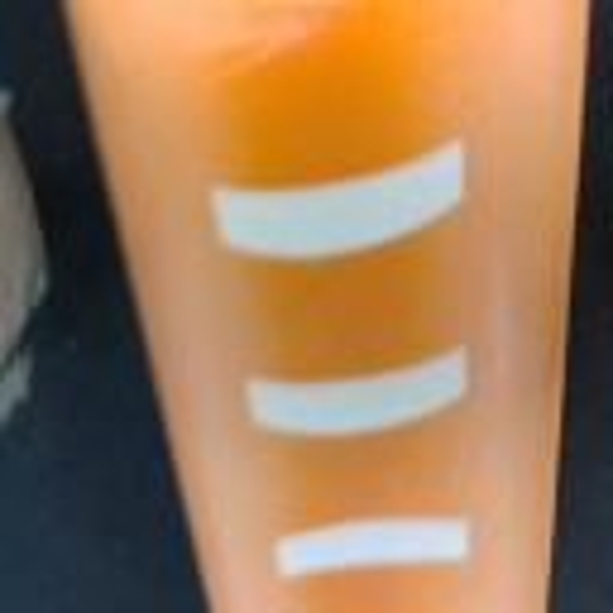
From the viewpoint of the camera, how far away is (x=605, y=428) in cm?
7.8

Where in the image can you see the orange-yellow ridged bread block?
[337,289]
